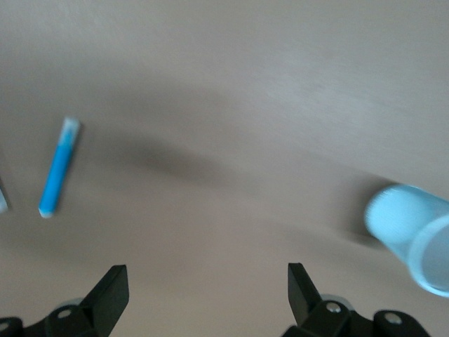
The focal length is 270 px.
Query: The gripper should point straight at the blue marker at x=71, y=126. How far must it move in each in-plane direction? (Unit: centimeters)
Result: Left by 17.0 cm and up by 9.2 cm
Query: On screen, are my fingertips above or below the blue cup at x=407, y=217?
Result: Below
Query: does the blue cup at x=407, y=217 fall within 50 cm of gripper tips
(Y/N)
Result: Y
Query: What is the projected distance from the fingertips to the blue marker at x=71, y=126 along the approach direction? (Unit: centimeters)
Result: 16.6 cm
